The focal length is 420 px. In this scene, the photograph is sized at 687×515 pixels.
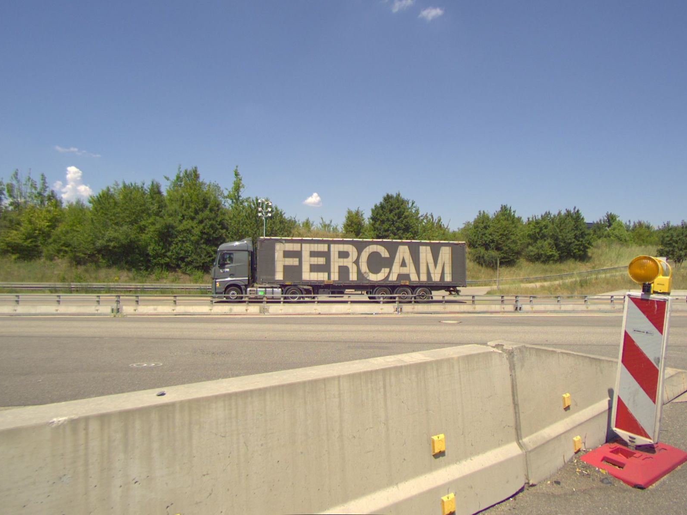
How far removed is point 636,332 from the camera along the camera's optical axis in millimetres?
3272

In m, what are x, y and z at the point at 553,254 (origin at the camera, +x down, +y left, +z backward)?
(-0.40, -31.24, -63.33)

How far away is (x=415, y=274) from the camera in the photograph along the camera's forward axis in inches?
1091

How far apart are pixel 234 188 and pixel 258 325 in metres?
44.0

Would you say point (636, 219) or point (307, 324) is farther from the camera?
point (636, 219)

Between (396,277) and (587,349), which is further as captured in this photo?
(396,277)

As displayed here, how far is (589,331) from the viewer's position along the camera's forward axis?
10619 millimetres

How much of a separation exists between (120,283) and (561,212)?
57.9 m

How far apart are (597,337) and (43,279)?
1586 inches

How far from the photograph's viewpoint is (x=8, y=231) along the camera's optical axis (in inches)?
1474

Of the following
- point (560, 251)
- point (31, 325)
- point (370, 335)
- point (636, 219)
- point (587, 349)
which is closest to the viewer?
point (587, 349)

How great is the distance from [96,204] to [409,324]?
35.1 metres

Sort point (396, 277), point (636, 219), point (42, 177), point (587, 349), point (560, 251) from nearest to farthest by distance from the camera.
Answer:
point (587, 349), point (396, 277), point (42, 177), point (560, 251), point (636, 219)

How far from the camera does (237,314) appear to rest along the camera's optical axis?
53.1ft

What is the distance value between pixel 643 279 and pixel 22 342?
51698mm

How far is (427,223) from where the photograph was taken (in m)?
53.6

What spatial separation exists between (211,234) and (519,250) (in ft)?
142

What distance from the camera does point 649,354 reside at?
725 cm

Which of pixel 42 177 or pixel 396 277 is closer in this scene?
pixel 396 277

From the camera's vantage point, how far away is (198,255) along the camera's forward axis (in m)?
38.8

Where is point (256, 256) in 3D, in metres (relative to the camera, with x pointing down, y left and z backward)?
(-0.05, 5.37, -26.08)

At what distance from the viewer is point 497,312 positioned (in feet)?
59.1

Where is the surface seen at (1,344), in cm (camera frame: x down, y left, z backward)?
(162, 662, -808)
